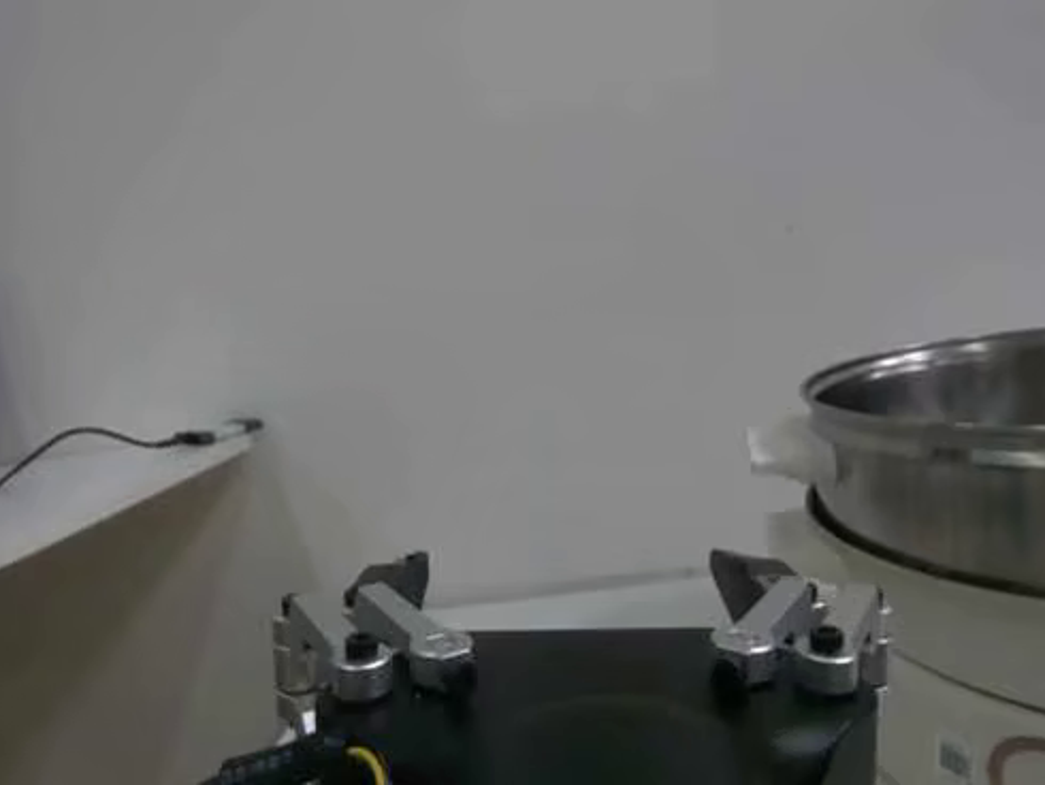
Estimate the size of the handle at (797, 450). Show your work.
True size: about 4.5 cm
Edges: (749, 450), (830, 450)
Apparent size = 830 - 749 = 81 px
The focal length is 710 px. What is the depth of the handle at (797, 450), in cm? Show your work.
Distance from the camera = focal length * true size / apparent size = 710 * 4.5 / 81 = 39.4 cm
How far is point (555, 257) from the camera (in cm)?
67.9
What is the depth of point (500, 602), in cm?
73.2
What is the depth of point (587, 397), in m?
0.70
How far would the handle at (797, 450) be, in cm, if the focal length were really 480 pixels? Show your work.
Distance from the camera = focal length * true size / apparent size = 480 * 4.5 / 81 = 26.7 cm
